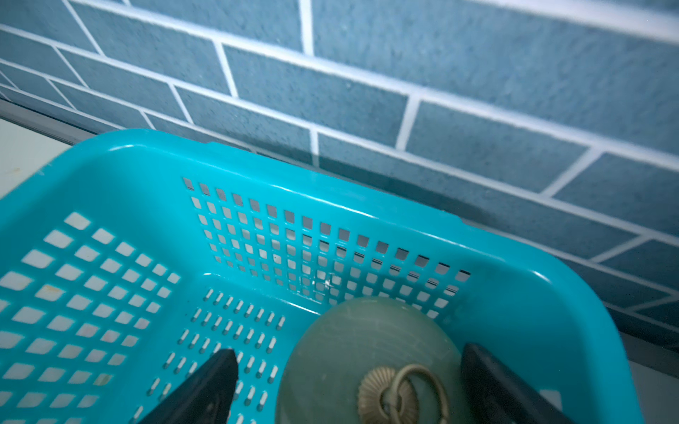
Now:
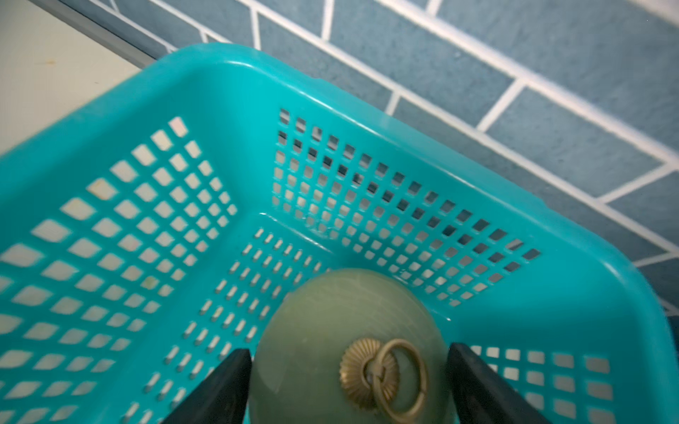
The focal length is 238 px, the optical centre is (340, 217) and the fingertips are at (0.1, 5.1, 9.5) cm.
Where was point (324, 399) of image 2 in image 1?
out of view
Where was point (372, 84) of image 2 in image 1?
[290, 126]
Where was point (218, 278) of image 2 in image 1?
[166, 352]
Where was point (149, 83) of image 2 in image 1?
[29, 190]
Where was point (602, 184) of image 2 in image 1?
[539, 179]
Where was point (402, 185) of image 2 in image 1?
[314, 226]
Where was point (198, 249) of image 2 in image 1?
[137, 327]
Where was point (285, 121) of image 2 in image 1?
[190, 188]
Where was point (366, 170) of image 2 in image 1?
[276, 218]
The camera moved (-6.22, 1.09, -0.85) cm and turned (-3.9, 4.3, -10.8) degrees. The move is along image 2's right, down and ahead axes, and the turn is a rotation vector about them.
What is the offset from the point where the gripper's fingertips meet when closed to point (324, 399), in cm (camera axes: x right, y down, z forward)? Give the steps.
Match in image 1: out of view, so can't triangulate
Depth by eye ≈ 7.4 cm
Right of the camera ≈ -0.5 cm
Down from the camera ≈ 5.3 cm
Offset = (right, down, depth) − fingertips = (-0.5, 5.3, 7.4) − (0.1, 5.1, 9.5) = (-0.6, 0.2, -2.1) cm
Would the fingertips close on that exact spot? yes
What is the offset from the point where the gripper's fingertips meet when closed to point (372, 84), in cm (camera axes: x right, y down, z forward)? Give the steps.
Match in image 1: (290, 126)
Lens distortion: small
Without the rotation = (290, 126) rotated by (3.9, -4.3, 10.8) degrees = (290, 95)
Parallax in x = 290 − 372 = -82 px
Pixels from centre = 290 − 340 = -50 px
Depth = (focal length × move right − pixels from centre × move ahead) / parallax = (238 × (-6.22) − (-50) × (-0.85)) / (-82) = (-1480.36 − 42.5) / (-82) = -1522.86 / (-82) = 18.6 cm
Right of the camera ≈ 2.5 cm
Down from the camera ≈ -9.8 cm
Offset = (right, down, depth) − fingertips = (2.5, -9.8, 18.6) − (0.1, 5.1, 9.5) = (2.4, -14.9, 9.1) cm
Would the fingertips close on that exact spot? no
